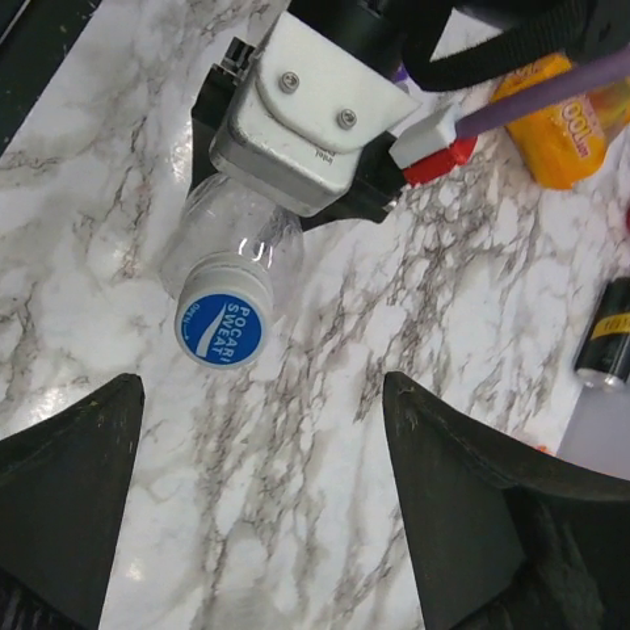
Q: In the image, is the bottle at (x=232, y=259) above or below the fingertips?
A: Above
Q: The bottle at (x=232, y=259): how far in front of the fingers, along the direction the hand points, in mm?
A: Roughly 45 mm
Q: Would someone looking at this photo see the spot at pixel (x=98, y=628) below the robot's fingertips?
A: Yes
